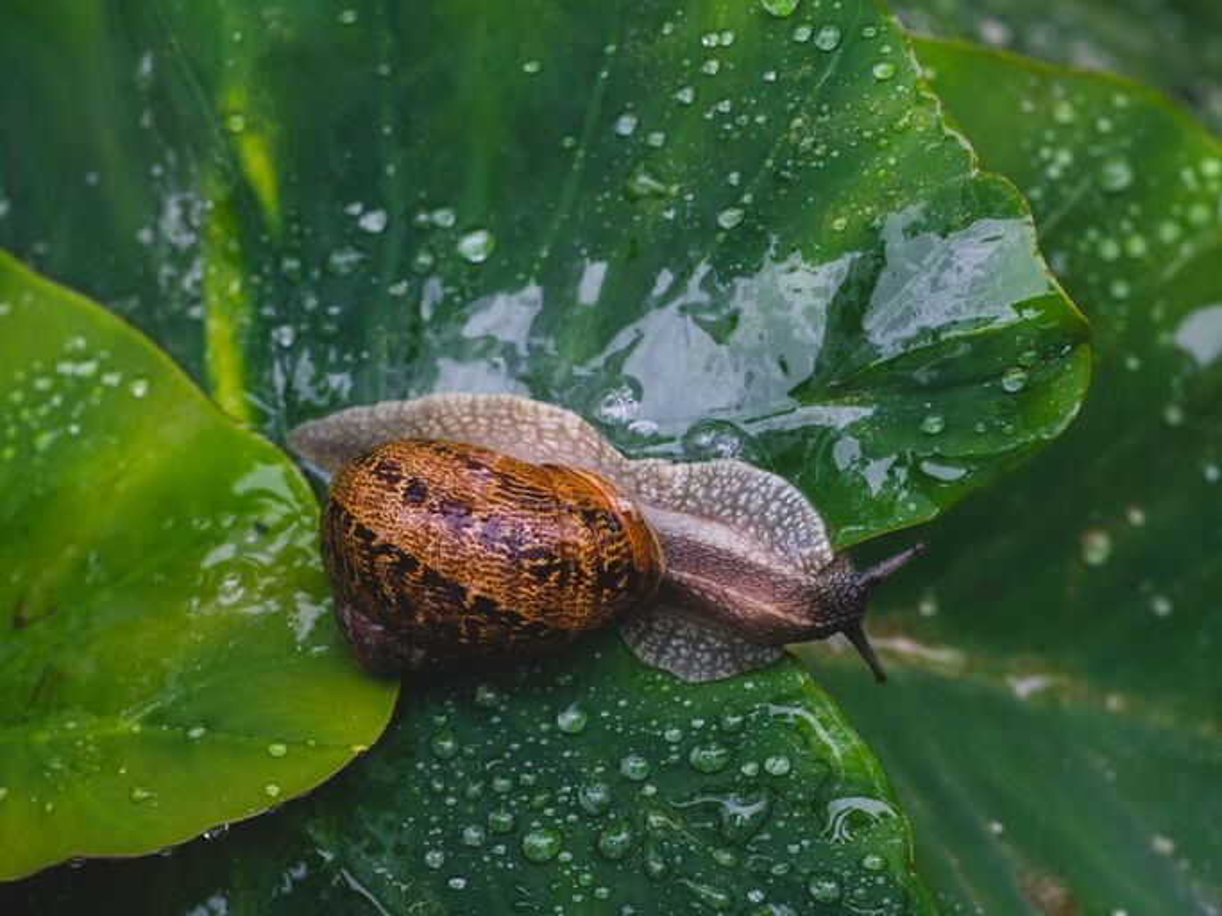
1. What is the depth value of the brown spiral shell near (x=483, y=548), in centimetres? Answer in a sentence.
The scene depth at the brown spiral shell near (x=483, y=548) is 17.5 centimeters.
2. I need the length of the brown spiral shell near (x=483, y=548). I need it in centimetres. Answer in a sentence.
The true length of the brown spiral shell near (x=483, y=548), not its pixel size, is 3.1 centimeters.
